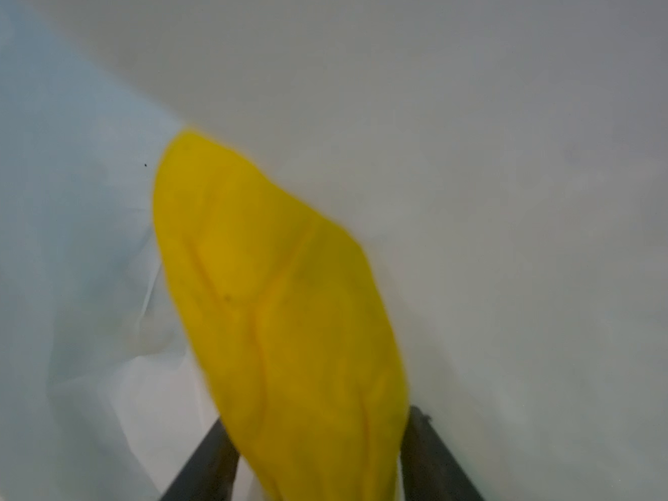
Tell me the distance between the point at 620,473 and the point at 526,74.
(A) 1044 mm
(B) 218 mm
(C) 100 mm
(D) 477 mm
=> B
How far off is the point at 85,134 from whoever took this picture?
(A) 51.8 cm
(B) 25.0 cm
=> B
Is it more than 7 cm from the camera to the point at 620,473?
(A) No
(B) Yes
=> B
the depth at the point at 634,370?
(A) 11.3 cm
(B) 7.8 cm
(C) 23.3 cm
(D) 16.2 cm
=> D
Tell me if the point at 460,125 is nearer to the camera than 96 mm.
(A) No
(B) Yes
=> A
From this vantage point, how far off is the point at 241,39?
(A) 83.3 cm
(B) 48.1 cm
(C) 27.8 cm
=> C
